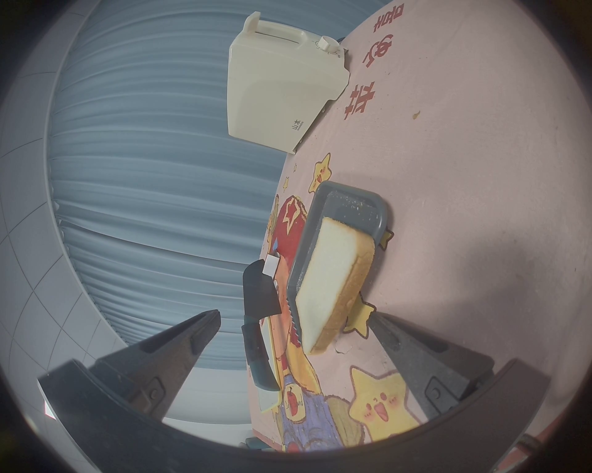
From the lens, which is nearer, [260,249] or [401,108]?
[401,108]

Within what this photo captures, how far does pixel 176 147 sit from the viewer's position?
706 mm

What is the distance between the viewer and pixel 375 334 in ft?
0.272

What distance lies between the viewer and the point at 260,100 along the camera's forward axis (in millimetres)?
209

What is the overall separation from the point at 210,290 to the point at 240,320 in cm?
57.3

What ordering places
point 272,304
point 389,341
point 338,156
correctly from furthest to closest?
point 272,304 > point 338,156 > point 389,341

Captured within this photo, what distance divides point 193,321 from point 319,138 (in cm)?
27.8

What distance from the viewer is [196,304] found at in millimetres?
1360

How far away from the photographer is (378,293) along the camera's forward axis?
9.5 centimetres

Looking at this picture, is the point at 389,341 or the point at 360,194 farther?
the point at 360,194

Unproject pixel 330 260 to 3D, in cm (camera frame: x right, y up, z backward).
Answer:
(2.5, -1.7, -11.3)

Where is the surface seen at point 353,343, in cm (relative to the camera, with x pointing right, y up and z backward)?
(4.4, -8.2, -10.4)

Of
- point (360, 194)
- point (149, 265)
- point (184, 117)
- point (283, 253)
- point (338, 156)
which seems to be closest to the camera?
point (360, 194)

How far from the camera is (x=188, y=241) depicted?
1.012 meters

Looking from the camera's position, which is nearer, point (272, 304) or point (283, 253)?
point (272, 304)

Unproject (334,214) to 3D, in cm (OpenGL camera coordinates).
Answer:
(3.6, 2.1, -14.9)

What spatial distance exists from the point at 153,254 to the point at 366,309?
1.459 meters

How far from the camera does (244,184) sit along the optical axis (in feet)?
2.985

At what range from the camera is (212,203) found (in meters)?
0.922

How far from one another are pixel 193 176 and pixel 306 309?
1003mm

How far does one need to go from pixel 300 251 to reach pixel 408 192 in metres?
0.140

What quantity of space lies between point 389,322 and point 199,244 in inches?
47.96

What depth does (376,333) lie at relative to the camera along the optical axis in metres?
0.082
